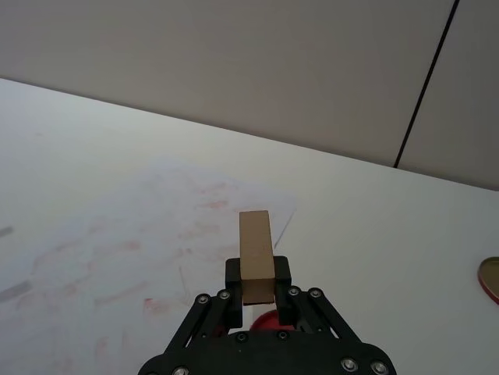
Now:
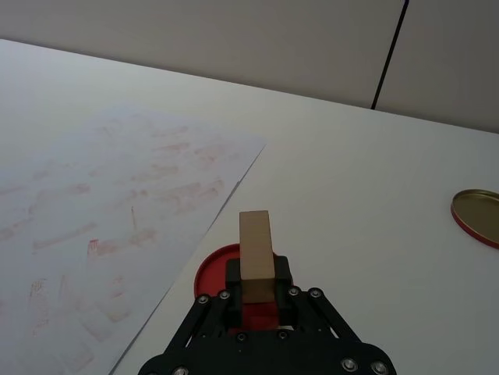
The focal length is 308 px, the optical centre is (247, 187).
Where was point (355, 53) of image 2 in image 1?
[381, 119]
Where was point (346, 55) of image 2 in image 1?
[372, 120]
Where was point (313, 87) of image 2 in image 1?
[339, 146]
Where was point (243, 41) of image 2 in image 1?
[276, 103]
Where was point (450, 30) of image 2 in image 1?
[471, 104]
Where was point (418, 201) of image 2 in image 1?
[446, 266]
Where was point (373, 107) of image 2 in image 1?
[395, 165]
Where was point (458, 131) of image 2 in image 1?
[481, 193]
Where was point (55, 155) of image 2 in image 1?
[107, 210]
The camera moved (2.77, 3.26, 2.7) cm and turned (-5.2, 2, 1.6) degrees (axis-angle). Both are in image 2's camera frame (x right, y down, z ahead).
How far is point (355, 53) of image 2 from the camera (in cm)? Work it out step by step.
Match in image 1: (381, 119)
Lens distortion: small
Corrected for the turn = (381, 119) rotated by (5.2, -2, -1.6) degrees = (369, 87)
Disparity in y = 87 - 53 = 34 px
Pixels from centre = 87 - 187 = -100 px
Depth = (focal length * move down - pixels from centre * move ahead) / disparity = (308 * 3.26 - (-100) * 2.7) / 34 = (1004.08 - (-270)) / 34 = 1274.08 / 34 = 37.5 cm
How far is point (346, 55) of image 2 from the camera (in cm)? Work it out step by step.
Match in image 1: (372, 120)
Lens distortion: small
Corrected for the turn = (372, 120) rotated by (5.2, -2, -1.6) degrees = (360, 88)
Disparity in y = 88 - 55 = 33 px
Pixels from centre = 88 - 187 = -99 px
Depth = (focal length * move down - pixels from centre * move ahead) / disparity = (308 * 3.26 - (-99) * 2.7) / 33 = (1004.08 - (-267.3)) / 33 = 1271.38 / 33 = 38.5 cm
